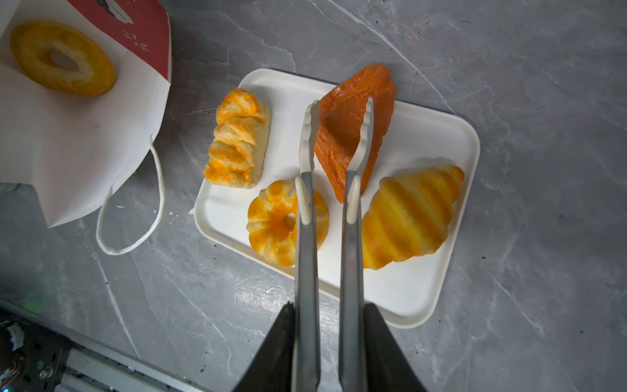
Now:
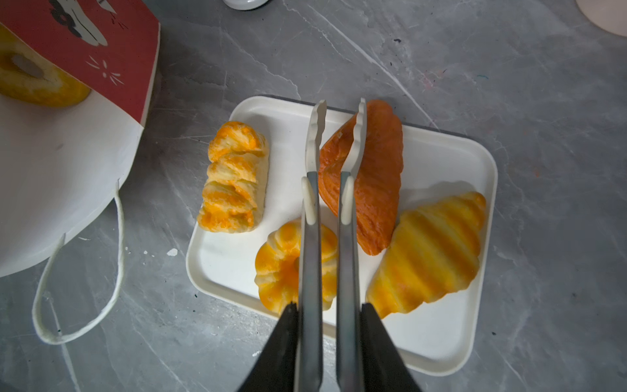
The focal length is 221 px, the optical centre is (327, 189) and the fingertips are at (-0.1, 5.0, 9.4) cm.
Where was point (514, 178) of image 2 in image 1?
[499, 113]
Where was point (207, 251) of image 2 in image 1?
[212, 202]
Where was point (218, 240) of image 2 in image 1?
[221, 192]
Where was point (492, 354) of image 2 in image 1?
[483, 275]
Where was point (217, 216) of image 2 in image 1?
[219, 171]
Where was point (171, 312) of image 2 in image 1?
[195, 261]
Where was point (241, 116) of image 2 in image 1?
[245, 87]
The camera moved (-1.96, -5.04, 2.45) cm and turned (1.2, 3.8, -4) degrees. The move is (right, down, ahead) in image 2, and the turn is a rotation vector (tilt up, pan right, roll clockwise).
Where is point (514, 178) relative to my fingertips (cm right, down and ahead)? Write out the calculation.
Match in image 1: (499, 113)
Lens distortion: small, but non-square pixels can throw off triangulation
Depth by eye ≈ 23.7 cm
Right of the camera = (x - centre x) × depth / focal length = (514 - 327) × 23.7 / 221 = 20.1 cm
Down from the camera = (y - centre y) × depth / focal length = (178 - 189) × 23.7 / 221 = -1.2 cm
Offset = (right, down, depth) - fingertips = (20.1, -1.2, 23.7) - (-0.1, 5.0, 9.4) = (20.2, -6.2, 14.3) cm
Is that point where the fingertips would close? no
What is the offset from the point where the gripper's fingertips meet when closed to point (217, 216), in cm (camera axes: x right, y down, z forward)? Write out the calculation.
Match in image 1: (219, 171)
Lens distortion: small
Without the rotation = (219, 171) rotated by (-1.2, -3.8, 4) degrees = (202, 167)
Shift in y = 167 - 216 = -49 px
Pixels from centre = 167 - 189 = -22 px
Depth = (focal length × move down - pixels from centre × move ahead) / shift = (221 × (-5.04) - (-22) × 2.45) / (-49) = (-1113.84 - (-53.9)) / (-49) = -1059.94 / (-49) = 21.6 cm
Right of the camera ≈ -10.9 cm
Down from the camera ≈ 2.6 cm
Offset = (right, down, depth) - fingertips = (-10.9, 2.6, 21.6) - (-0.1, 5.0, 9.4) = (-10.8, -2.4, 12.2) cm
Is that point where the fingertips would close? no
